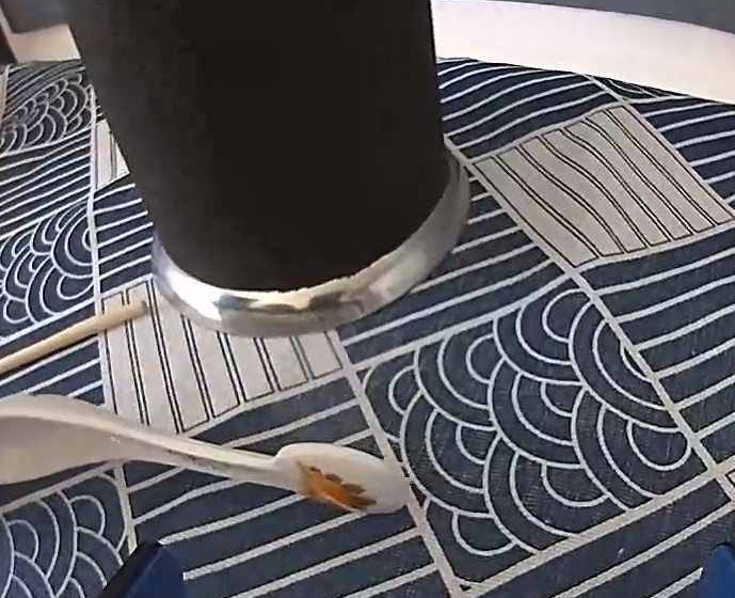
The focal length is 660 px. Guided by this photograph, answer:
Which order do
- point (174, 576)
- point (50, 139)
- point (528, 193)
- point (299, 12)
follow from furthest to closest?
point (50, 139)
point (528, 193)
point (299, 12)
point (174, 576)

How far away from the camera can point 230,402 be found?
18.7 cm

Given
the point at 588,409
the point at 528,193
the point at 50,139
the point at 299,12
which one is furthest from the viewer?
the point at 50,139

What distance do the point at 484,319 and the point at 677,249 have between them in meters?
0.072

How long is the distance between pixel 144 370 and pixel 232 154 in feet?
0.256

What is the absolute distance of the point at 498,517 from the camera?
149 millimetres

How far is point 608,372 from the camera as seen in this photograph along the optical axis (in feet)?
0.559

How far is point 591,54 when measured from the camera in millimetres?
307

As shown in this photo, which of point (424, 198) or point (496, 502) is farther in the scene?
point (424, 198)

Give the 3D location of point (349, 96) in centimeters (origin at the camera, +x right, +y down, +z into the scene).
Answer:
(-0.5, -5.2, 16.4)

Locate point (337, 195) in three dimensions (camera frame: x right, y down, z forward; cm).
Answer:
(-0.8, -2.9, 18.2)

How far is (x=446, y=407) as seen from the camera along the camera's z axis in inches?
6.84

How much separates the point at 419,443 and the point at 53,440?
0.100m

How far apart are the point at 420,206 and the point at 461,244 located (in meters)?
0.022

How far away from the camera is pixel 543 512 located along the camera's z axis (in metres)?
0.148

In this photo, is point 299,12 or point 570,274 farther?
point 570,274

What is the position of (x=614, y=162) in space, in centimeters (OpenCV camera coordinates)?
(9.2, -5.3, 23.2)

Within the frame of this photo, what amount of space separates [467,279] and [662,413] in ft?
0.244

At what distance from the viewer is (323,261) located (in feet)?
0.634

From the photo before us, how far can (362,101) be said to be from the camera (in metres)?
0.167

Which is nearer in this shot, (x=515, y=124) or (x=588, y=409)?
(x=588, y=409)

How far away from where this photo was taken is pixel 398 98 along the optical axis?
175mm

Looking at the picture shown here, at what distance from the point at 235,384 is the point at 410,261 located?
0.066 metres
